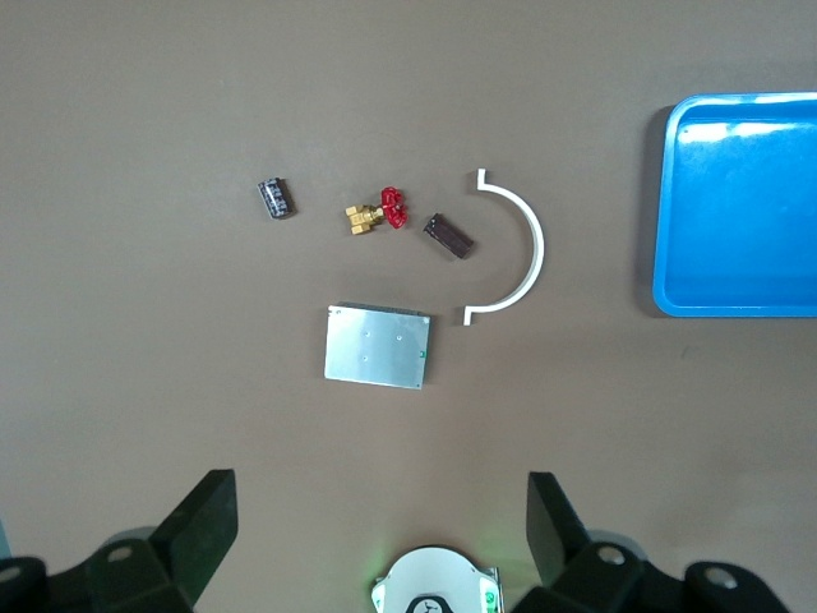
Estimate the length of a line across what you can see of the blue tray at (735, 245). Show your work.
Physical size ≈ 26.3 cm
Edges: (735, 95), (735, 316)
Size in the image = 316 − 95 = 221 px
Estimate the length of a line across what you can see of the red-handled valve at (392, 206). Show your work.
Physical size ≈ 5.1 cm
Edges: (388, 186), (398, 227)
Size in the image = √((398 − 388)² + (227 − 186)²) = 42 px
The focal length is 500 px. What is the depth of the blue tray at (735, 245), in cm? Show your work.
Distance from the camera = focal length × physical size ÷ size in the image = 500 × 26.3 ÷ 221 = 59.5 cm
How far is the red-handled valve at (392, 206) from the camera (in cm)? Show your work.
Distance from the camera = focal length × physical size ÷ size in the image = 500 × 5.1 ÷ 42 = 60.7 cm
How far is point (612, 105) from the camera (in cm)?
60.3
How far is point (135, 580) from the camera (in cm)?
9.5
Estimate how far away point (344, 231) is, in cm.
65.3
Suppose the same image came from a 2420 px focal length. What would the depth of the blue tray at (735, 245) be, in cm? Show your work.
Distance from the camera = focal length × physical size ÷ size in the image = 2420 × 26.3 ÷ 221 = 288.0 cm
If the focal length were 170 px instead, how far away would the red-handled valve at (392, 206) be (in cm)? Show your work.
Distance from the camera = focal length × physical size ÷ size in the image = 170 × 5.1 ÷ 42 = 20.6 cm
